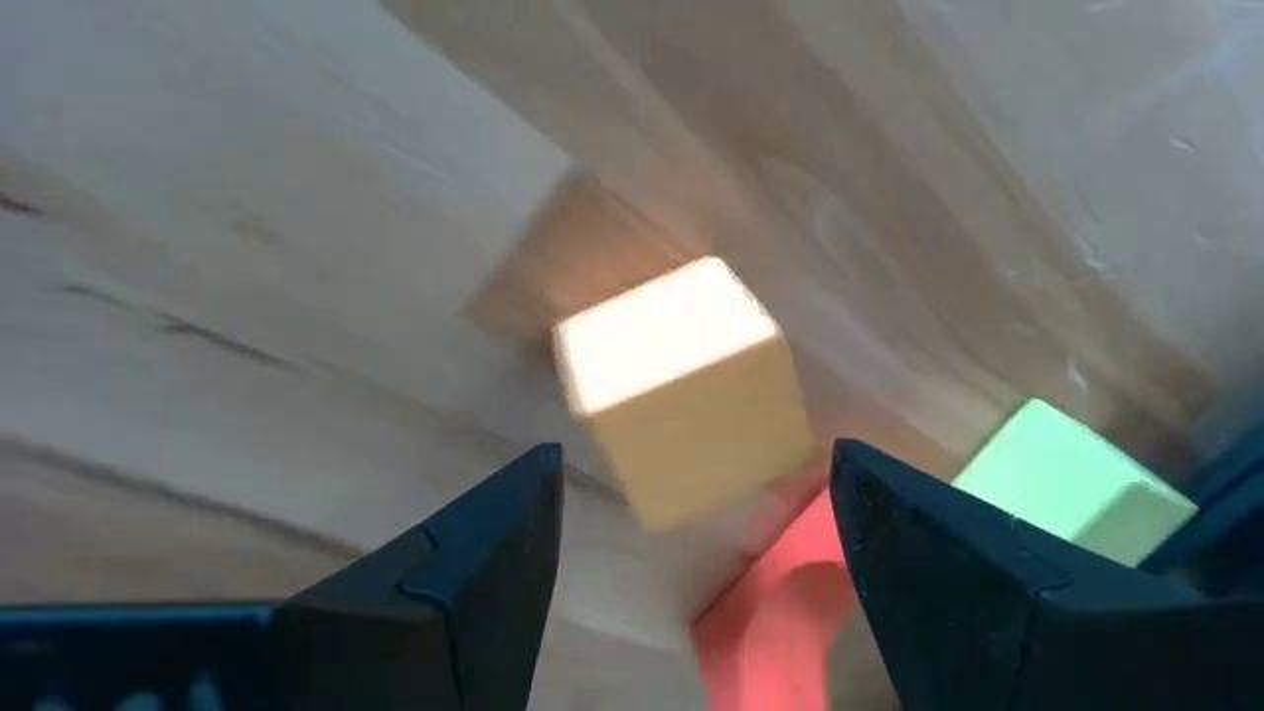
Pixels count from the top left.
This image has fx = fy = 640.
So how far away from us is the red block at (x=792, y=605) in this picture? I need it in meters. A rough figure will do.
0.16 m

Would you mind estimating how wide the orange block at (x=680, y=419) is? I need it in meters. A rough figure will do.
0.03 m

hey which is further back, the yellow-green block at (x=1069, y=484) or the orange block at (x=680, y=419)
the yellow-green block

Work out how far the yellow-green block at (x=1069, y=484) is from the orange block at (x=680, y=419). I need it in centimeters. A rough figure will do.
10 cm

